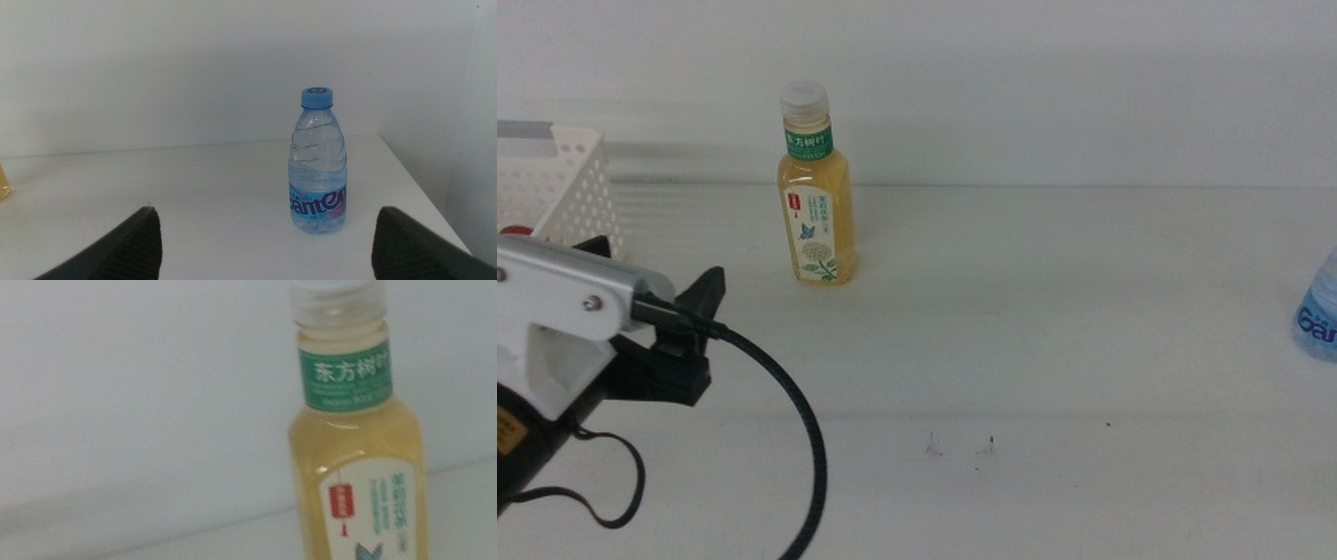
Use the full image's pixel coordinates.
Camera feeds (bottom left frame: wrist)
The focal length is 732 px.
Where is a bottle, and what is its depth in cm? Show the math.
Pixel: (361, 497)
Edges: (296, 474), (422, 456)
Apparent size = sqrt((422 - 296)^2 + (474 - 456)^2) = 127 px
Actual size ≈ 5.9 cm
Depth = focal length * actual size / apparent size = 732 * 5.9 / 127 = 34.0 cm
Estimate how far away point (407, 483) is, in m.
0.34
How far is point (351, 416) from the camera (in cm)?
32.4
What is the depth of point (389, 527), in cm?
34.5
